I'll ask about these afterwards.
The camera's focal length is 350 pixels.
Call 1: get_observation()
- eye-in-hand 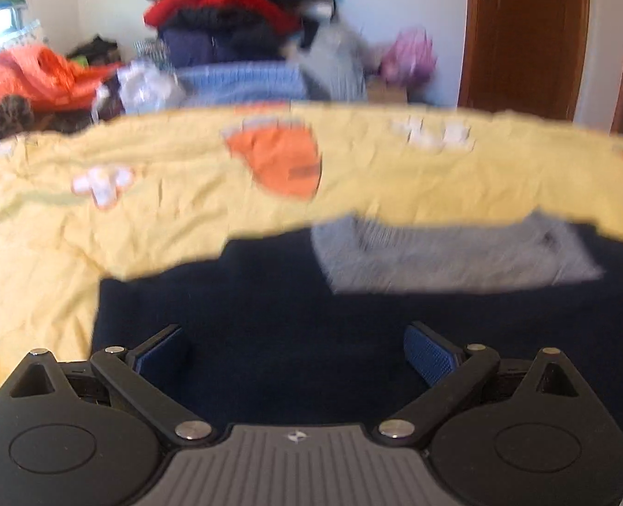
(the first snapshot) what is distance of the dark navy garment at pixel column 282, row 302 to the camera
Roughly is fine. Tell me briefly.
Around 7 inches.
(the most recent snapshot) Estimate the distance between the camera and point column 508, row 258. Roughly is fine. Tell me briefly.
Roughly 8 inches.
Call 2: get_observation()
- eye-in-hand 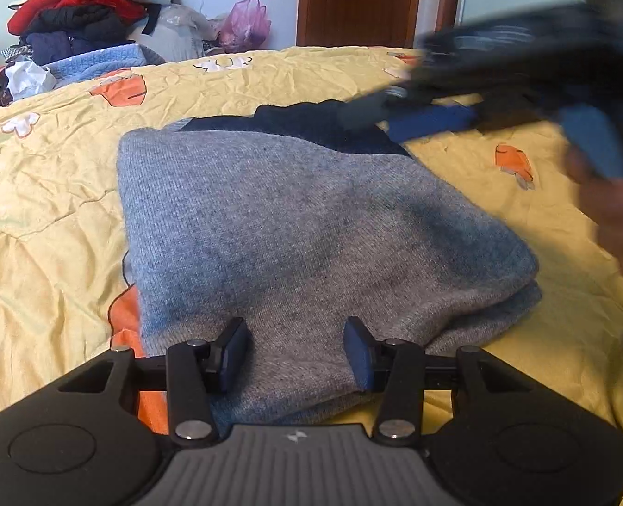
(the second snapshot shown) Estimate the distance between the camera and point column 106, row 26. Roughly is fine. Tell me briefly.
Estimated at 43 inches.
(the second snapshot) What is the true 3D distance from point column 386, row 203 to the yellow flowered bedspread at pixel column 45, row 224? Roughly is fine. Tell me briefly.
The distance is about 10 inches.
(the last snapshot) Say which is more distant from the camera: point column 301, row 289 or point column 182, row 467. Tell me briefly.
My answer is point column 301, row 289.
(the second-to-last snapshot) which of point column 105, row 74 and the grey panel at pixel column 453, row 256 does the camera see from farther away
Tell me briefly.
Point column 105, row 74, I'd say.
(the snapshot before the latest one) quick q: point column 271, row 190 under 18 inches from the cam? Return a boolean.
True
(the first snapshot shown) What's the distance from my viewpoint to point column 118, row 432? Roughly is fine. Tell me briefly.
Somewhere near 2 inches.
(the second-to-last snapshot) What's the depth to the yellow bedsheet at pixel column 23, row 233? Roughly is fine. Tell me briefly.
That's 8 inches.
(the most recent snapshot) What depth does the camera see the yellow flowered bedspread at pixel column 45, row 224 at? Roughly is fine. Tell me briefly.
It's 8 inches away.
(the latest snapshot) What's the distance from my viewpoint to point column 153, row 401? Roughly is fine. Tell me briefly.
5 inches or so.
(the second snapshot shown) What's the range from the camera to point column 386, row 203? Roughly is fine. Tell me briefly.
Looks like 8 inches.
